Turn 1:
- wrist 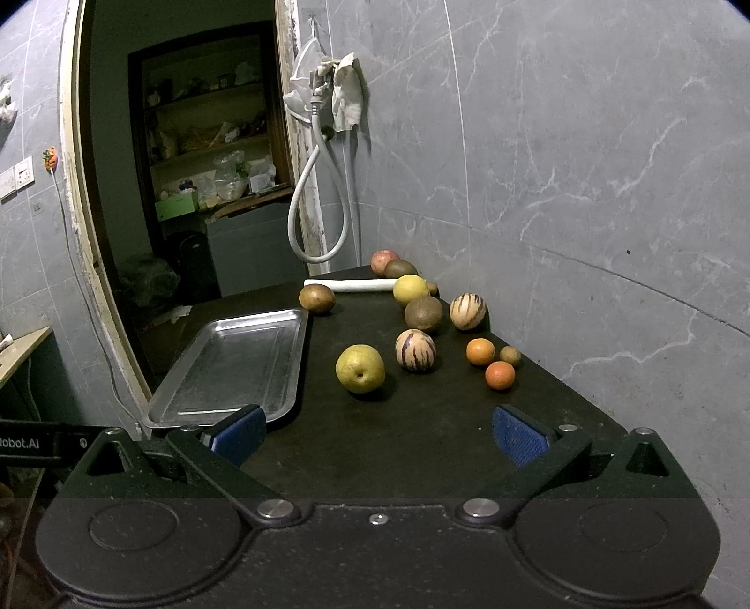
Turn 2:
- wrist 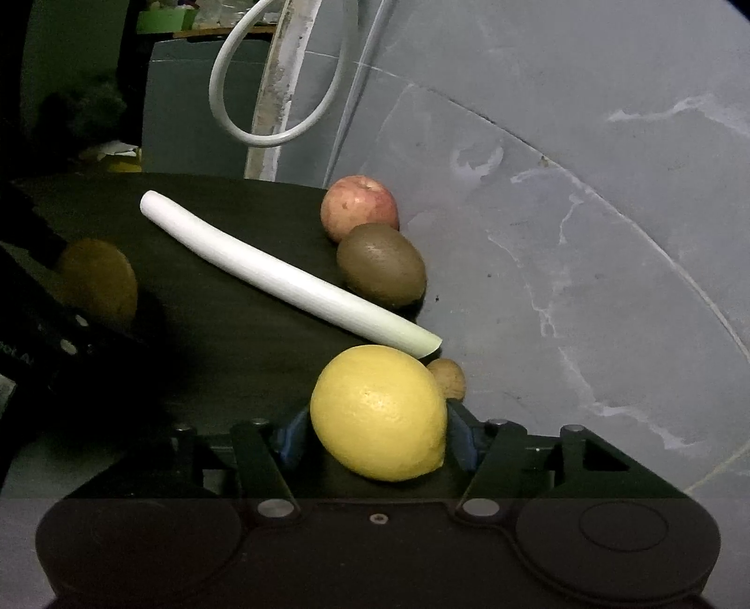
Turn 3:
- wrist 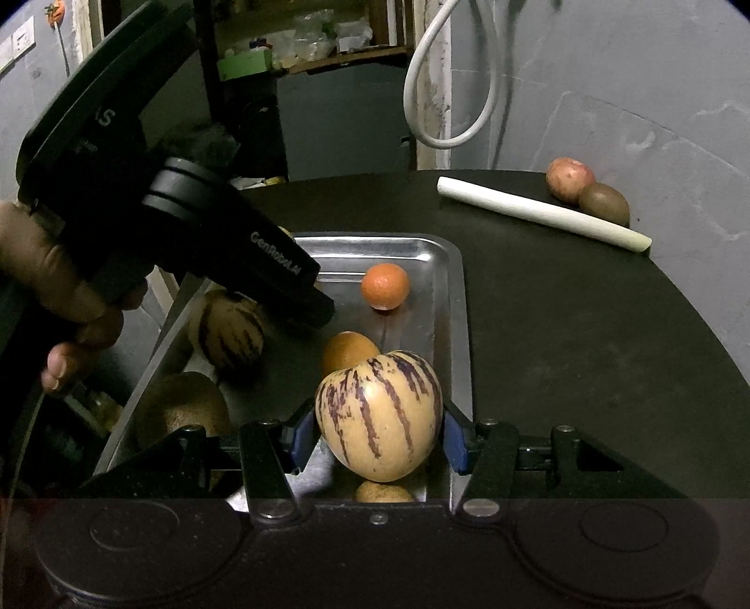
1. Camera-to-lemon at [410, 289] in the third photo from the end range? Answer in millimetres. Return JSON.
{"answer_mm": 572}
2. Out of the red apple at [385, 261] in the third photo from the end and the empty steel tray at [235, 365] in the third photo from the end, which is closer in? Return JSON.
{"answer": "empty steel tray"}
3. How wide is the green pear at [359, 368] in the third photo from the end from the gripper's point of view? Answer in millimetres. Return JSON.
{"answer_mm": 53}
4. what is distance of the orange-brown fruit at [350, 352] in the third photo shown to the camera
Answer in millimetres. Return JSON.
{"answer_mm": 186}
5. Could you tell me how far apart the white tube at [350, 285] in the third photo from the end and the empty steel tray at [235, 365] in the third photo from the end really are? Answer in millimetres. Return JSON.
{"answer_mm": 289}
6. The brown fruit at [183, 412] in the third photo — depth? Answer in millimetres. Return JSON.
{"answer_mm": 145}
